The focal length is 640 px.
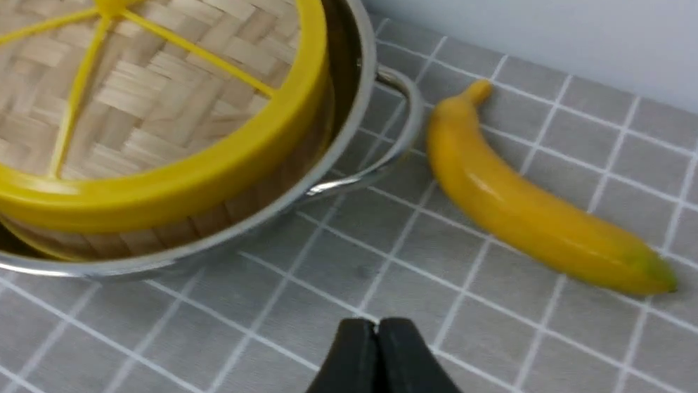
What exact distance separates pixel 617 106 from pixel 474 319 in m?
0.192

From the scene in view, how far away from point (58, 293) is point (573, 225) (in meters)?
0.298

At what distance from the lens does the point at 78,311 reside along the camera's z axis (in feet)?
1.205

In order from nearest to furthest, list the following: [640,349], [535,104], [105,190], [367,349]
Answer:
[367,349]
[105,190]
[640,349]
[535,104]

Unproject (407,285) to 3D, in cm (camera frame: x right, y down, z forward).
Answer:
(3.4, 5.2, 37.3)

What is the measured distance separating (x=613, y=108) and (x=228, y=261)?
279 mm

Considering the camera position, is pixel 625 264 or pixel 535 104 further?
pixel 535 104

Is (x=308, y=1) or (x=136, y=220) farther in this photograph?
(x=308, y=1)

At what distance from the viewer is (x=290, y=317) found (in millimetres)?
364

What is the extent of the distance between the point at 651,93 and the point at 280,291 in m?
0.297

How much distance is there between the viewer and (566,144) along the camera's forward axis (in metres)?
0.425

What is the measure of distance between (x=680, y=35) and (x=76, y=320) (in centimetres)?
40.6

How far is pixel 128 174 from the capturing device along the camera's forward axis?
30.7cm

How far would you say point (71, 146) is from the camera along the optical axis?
311mm

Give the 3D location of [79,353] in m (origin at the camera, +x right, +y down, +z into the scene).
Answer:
(-0.148, 0.087, 0.354)

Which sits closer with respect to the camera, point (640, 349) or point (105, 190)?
point (105, 190)

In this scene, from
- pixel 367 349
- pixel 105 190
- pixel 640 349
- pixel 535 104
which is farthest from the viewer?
pixel 535 104

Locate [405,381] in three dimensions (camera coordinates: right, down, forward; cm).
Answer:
(0.8, 2.6, 9.1)

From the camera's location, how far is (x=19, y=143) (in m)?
0.314

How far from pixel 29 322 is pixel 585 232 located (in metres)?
0.317

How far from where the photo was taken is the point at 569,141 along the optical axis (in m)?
0.426

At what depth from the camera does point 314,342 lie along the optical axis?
356 mm

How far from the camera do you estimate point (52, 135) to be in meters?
0.314
